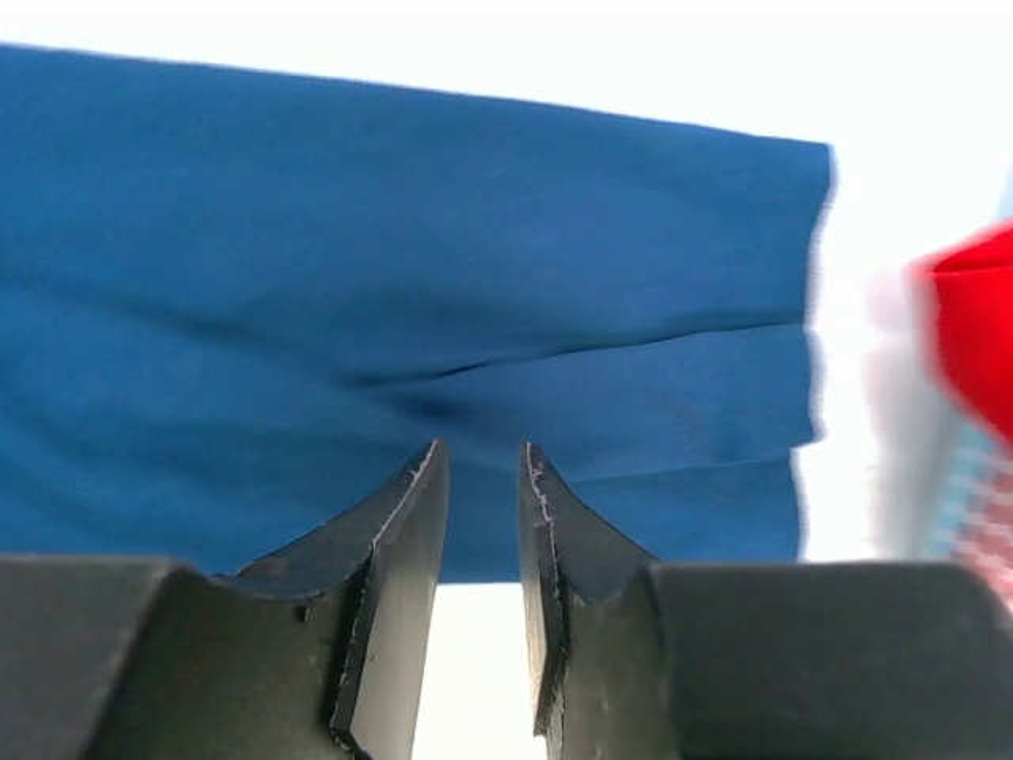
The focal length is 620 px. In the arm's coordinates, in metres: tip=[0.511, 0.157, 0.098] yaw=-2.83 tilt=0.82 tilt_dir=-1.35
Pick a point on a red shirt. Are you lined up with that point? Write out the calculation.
Red shirt: at (974, 317)
Going straight down, the gripper lands at: (468, 421)
Offset right in the image ≈ 0.135 m
Offset up in the image ≈ 0.036 m
Image right, in the arm's axes = (cos(yaw), sin(yaw)) = (cos(-2.83), sin(-2.83)) = (-0.952, -0.307)
Image up, in the arm's axes = (-sin(yaw), cos(yaw)) = (0.307, -0.952)
Move = offset right × image right + offset up × image up = 0.135 × (-0.952, -0.307) + 0.036 × (0.307, -0.952) = (-0.117, -0.076) m
Goal = tip + move = (0.511, 0.157) + (-0.117, -0.076) = (0.394, 0.081) m
Distance to move = √((-0.117)² + (-0.076)²) = 0.140 m
Lined up (within 0.02 m)? 0.140 ≥ 0.02, so no
